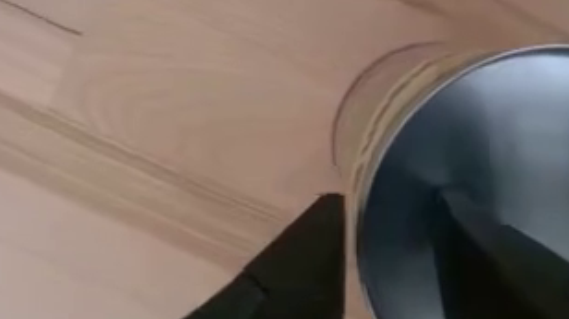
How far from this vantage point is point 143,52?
0.617 ft

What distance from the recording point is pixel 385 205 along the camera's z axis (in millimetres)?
98

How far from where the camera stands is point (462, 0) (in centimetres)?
17.9

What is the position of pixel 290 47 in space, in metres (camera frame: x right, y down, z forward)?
(0.002, -0.035, 0.185)

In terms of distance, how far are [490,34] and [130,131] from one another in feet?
0.386

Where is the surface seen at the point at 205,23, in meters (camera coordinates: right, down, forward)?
(-0.024, -0.042, 0.185)

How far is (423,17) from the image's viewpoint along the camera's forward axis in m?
0.181

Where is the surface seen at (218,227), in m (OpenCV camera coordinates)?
(-0.020, 0.022, 0.199)

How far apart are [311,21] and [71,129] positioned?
3.25 inches

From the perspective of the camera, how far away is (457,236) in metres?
0.088

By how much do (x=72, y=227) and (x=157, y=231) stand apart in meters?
0.027

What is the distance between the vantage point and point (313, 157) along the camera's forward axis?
7.58 inches

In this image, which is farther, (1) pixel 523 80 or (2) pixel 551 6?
(2) pixel 551 6

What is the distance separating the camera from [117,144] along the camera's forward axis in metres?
0.195

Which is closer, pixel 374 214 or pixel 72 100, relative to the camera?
pixel 374 214

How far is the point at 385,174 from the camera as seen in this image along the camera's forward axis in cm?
9.7

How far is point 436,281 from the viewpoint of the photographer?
0.100 meters

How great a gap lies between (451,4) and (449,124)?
0.098 m

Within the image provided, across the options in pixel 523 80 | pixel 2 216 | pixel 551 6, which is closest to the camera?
pixel 523 80

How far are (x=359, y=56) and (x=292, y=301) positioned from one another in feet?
0.430

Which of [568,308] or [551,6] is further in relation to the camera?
[551,6]

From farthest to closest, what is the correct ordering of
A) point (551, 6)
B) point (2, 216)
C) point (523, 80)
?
1. point (2, 216)
2. point (551, 6)
3. point (523, 80)

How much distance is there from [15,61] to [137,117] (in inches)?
1.59
